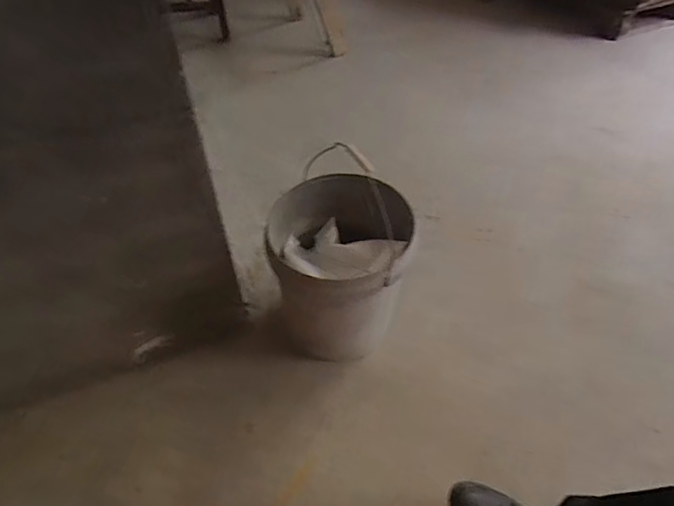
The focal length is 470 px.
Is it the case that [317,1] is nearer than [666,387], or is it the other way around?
[666,387]

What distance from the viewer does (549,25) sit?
7.473 ft

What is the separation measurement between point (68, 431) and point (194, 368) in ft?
0.935

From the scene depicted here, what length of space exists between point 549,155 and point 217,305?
4.377 feet

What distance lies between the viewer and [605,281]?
130.9cm

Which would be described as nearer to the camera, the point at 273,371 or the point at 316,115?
the point at 273,371

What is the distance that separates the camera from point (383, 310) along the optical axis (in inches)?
47.15

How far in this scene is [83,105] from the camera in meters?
0.672

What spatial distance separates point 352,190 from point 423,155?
0.644 meters

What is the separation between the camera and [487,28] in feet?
7.206

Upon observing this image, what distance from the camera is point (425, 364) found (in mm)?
1163

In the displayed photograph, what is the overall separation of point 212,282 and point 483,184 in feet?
3.317

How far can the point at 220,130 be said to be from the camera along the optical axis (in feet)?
6.312

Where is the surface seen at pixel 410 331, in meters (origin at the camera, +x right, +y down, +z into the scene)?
(0.189, 0.202, 1.197)

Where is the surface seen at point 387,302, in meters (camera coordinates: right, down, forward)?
(0.129, 0.127, 1.206)

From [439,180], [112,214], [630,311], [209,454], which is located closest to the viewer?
[112,214]

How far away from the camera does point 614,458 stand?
1.021 meters

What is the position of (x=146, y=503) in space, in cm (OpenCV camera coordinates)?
(-38.8, 51.1, 95.5)

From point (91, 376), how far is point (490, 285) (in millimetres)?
1024

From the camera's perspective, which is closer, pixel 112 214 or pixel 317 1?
pixel 112 214

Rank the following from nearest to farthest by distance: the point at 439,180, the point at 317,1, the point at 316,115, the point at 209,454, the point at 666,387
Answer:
the point at 209,454
the point at 666,387
the point at 439,180
the point at 316,115
the point at 317,1

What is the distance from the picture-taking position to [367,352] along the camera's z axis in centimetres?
115.7

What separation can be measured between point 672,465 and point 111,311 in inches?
48.47
